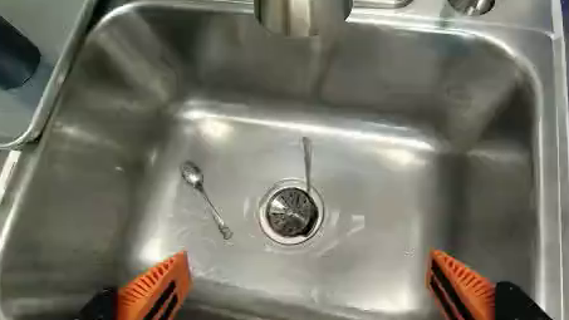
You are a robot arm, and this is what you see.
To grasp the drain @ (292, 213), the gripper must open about 4 inches.
